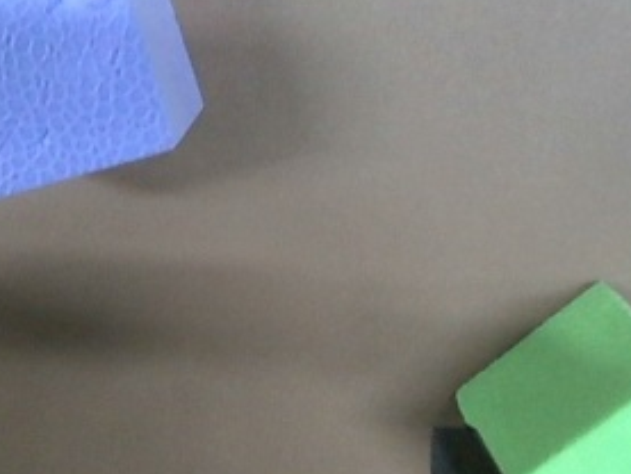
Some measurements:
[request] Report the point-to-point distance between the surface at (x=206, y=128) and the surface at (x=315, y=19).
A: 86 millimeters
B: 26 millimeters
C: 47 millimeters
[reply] C
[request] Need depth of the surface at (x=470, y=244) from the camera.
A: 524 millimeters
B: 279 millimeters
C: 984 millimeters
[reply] B
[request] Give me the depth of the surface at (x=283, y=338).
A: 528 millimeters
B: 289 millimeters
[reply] B
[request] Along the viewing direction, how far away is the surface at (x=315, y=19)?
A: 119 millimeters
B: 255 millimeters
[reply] B
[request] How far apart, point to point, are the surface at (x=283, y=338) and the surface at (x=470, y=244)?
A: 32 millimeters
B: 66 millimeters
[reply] B
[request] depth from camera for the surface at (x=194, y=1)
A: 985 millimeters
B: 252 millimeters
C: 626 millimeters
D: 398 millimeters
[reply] B
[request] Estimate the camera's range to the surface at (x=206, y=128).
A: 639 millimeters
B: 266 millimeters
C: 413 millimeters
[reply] B
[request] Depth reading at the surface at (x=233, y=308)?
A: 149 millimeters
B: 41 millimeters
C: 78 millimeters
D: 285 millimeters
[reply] D
